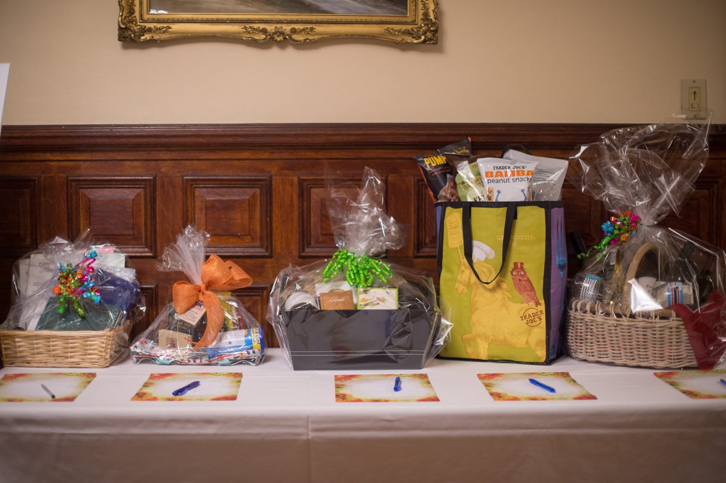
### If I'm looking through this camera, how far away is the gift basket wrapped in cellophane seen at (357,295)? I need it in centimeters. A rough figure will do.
207 centimeters.

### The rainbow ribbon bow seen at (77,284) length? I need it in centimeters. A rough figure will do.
19 centimeters.

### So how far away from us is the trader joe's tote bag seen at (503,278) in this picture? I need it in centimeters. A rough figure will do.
210 centimeters.

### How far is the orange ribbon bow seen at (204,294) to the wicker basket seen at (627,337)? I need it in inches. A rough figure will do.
45 inches.

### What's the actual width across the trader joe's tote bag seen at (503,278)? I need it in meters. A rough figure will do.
0.34 meters.

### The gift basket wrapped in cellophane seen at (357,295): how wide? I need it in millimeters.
437 millimeters.

